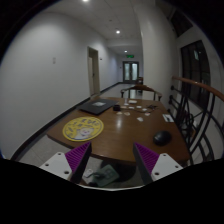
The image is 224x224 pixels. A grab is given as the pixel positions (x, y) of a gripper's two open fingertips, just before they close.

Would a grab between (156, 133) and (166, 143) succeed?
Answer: Yes

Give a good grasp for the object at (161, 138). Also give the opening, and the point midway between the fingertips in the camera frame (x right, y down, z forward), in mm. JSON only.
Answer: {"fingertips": [[154, 133], [163, 146]], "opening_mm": 89, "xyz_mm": [202, 120, 325]}

